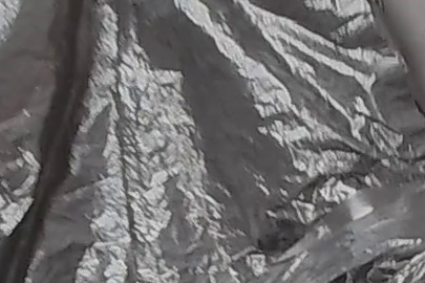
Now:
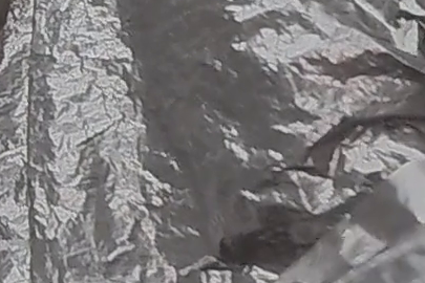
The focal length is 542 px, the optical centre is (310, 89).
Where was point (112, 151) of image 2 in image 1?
[185, 184]
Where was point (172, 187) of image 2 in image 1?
[226, 206]
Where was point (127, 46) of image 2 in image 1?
[190, 116]
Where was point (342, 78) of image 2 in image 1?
[319, 152]
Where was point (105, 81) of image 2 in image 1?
[176, 138]
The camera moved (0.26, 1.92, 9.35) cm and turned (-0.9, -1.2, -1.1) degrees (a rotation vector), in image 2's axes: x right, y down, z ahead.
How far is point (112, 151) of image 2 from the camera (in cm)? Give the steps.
In image 1: (185, 184)
Lens distortion: too large to triangulate
Estimated depth ≈ 14.9 cm
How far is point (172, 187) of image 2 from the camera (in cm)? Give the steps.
In image 1: (226, 206)
Lens distortion: small
Corrected for the turn = (226, 206) rotated by (0.9, 1.2, 1.1) degrees = (236, 195)
Disparity in x = 236 - 172 = 64 px
Pixels from centre = 236 - 310 = -74 px
Depth = (focal length × move right - pixels from centre × move ahead) / disparity = (542 × 0.26 - (-74) × 9.35) / 64 = (140.92 - (-691.9)) / 64 = 832.82 / 64 = 13.0 cm
